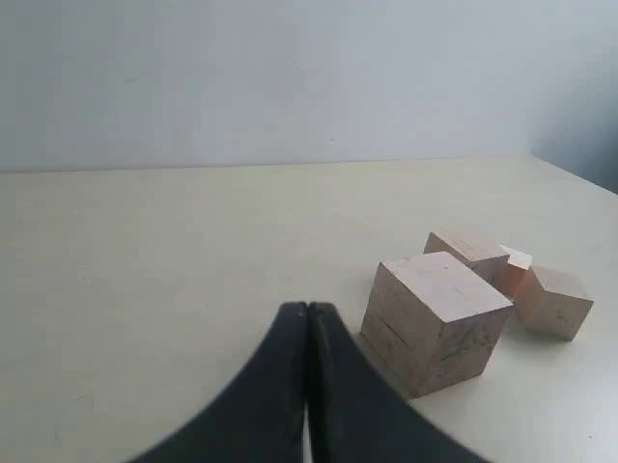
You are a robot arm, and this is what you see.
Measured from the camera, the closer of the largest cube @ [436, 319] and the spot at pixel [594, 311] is the largest cube @ [436, 319].
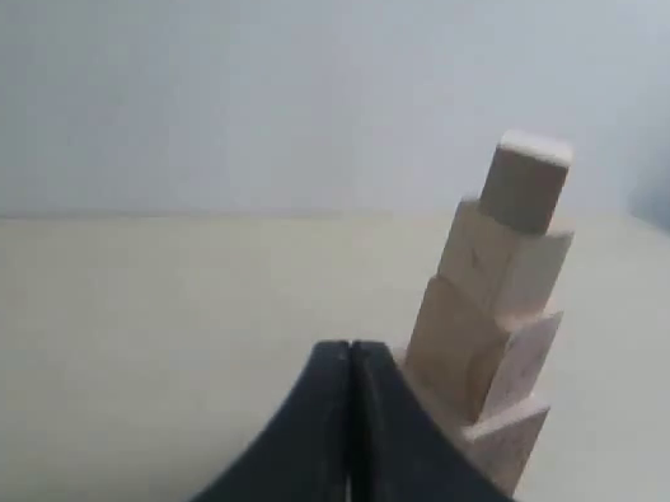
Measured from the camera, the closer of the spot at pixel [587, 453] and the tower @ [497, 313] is the tower @ [497, 313].
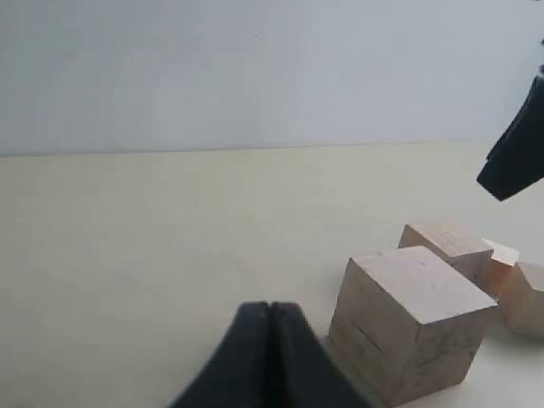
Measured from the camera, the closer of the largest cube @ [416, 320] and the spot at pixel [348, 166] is the largest cube @ [416, 320].
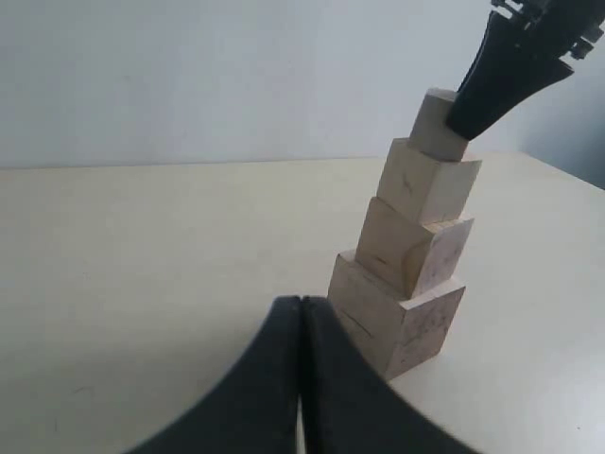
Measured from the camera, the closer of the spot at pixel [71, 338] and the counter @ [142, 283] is the spot at pixel [71, 338].
